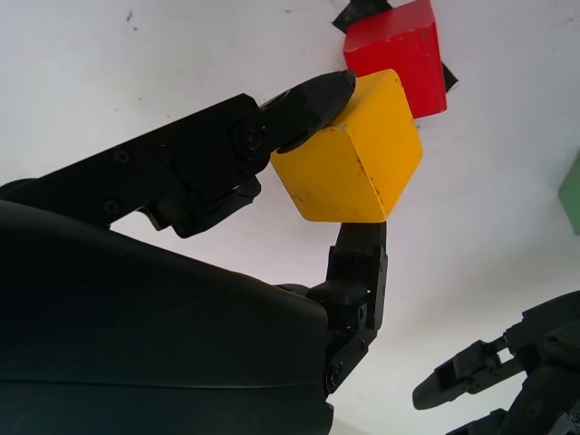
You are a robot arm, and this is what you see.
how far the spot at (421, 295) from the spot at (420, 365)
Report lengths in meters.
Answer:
0.184 meters
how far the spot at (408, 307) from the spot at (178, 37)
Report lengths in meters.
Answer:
0.365 meters
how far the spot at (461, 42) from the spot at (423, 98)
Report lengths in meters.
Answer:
0.056 meters
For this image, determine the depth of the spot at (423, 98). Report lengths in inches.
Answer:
7.6 inches
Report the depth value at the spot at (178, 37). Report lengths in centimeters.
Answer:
25.1 centimeters
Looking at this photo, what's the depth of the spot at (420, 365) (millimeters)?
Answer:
526 millimeters
